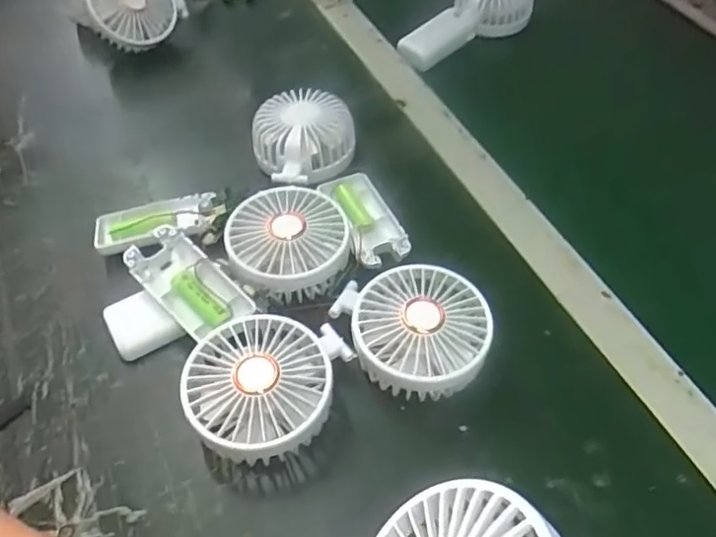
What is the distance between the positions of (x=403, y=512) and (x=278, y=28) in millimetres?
591

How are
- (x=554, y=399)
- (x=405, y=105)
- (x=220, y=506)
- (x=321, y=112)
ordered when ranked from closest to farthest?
(x=220, y=506)
(x=554, y=399)
(x=321, y=112)
(x=405, y=105)

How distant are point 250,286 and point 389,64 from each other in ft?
1.046

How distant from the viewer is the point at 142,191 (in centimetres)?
50.8

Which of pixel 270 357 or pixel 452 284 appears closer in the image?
pixel 270 357

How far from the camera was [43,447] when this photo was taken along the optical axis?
363 millimetres

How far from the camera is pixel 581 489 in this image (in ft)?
1.139

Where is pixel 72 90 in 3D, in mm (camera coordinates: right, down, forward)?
(-323, -202, 670)

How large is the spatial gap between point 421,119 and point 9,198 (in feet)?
1.215

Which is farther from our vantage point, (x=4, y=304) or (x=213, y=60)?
(x=213, y=60)

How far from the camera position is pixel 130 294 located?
416 mm

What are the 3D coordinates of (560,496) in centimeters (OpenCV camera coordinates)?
(11.8, 13.2, 34.4)

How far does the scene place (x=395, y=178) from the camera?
0.527 metres

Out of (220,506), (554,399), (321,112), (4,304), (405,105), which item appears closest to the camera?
(220,506)

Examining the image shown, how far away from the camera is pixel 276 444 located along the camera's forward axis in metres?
0.325

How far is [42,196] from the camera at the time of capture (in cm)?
50.5

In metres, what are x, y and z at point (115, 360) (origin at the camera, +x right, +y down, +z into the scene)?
(-0.164, 0.062, 0.400)

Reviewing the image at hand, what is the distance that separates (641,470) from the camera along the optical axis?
353mm

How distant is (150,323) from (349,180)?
0.640ft

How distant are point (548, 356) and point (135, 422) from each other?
10.80 inches

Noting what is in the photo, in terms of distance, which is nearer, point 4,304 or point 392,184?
point 4,304

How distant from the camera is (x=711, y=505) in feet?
1.125

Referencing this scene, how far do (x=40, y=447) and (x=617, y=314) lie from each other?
392mm
